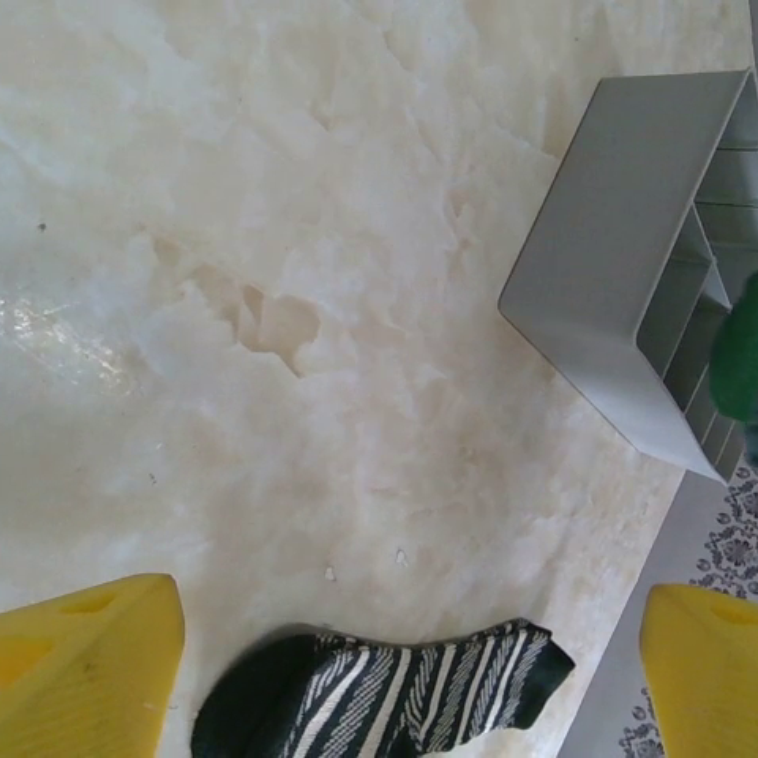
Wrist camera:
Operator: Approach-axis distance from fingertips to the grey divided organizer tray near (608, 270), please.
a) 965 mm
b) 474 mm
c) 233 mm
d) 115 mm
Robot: c
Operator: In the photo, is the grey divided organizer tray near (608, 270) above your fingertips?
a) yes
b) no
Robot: a
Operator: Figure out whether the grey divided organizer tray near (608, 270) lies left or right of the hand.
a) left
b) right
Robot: b
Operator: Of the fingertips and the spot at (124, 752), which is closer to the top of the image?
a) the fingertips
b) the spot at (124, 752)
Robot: a
